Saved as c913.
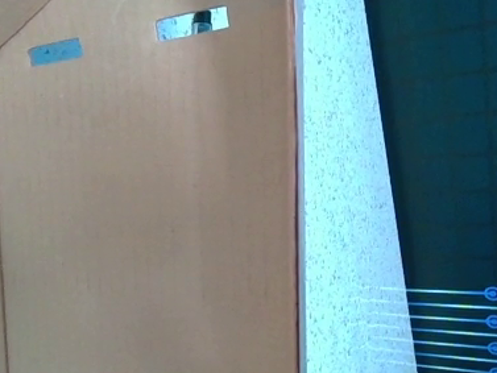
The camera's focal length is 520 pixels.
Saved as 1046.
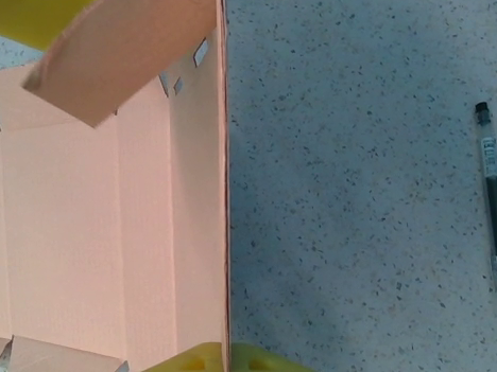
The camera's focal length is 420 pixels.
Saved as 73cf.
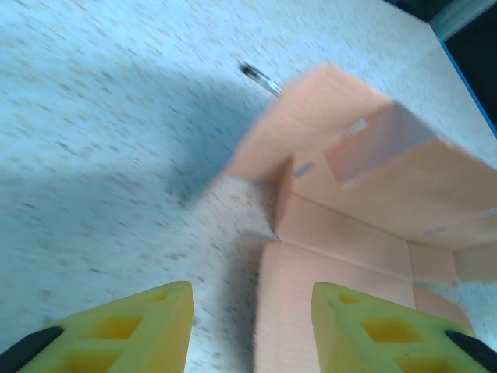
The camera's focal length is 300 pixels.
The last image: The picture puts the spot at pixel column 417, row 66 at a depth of 49.8 cm.
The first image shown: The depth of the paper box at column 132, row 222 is 13.3 cm.
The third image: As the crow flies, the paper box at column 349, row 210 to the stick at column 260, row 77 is 13.4 cm.
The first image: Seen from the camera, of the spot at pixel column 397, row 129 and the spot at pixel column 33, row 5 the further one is the spot at pixel column 397, row 129.
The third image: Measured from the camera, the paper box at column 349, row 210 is 24.1 cm away.
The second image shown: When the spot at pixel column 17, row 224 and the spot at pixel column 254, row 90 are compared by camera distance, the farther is the spot at pixel column 254, row 90.
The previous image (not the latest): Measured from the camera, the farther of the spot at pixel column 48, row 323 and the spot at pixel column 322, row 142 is the spot at pixel column 322, row 142.
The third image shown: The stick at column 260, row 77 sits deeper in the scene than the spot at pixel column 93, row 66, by 7.4 cm.
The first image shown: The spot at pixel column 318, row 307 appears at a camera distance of 35.0 cm.
